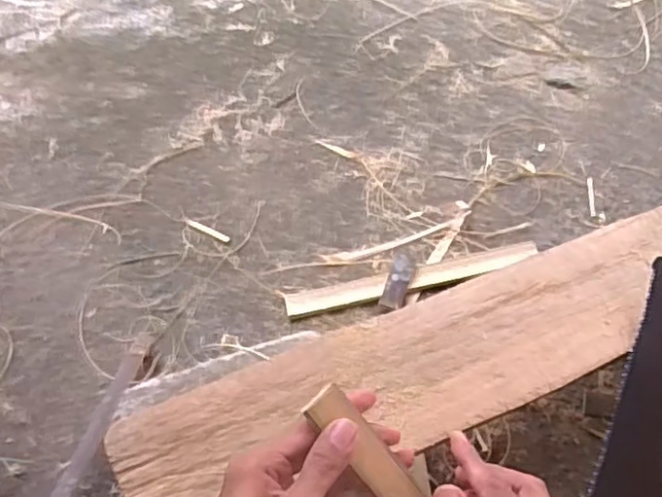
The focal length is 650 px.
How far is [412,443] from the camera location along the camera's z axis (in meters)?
0.529

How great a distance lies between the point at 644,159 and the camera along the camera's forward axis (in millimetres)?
819

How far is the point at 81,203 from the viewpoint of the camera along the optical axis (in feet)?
2.733

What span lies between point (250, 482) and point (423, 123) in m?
0.617

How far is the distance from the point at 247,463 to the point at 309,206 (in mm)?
482

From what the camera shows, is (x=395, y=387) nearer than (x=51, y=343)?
Yes

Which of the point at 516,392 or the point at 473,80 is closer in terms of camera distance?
the point at 516,392

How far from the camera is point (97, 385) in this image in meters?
0.720

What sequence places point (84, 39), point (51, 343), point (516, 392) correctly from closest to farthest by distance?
point (516, 392)
point (51, 343)
point (84, 39)

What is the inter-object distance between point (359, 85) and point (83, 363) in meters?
0.503

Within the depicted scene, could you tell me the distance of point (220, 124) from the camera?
89.1 centimetres

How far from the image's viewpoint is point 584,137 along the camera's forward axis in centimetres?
84.5

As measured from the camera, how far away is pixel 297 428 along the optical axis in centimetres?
39.1

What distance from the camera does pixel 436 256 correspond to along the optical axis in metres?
0.768

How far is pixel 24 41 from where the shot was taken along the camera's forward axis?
98.0cm

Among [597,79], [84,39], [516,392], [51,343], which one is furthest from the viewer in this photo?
[84,39]

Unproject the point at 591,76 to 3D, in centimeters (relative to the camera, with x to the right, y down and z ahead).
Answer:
(36.4, -23.8, 88.7)

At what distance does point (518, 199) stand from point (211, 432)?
480mm

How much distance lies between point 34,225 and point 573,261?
2.027 ft

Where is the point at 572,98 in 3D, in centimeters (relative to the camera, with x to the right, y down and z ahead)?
(33.0, -20.2, 86.7)

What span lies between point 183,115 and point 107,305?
0.942 ft

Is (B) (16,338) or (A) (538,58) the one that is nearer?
(B) (16,338)

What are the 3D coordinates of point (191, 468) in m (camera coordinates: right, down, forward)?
(-0.110, 0.176, 0.521)
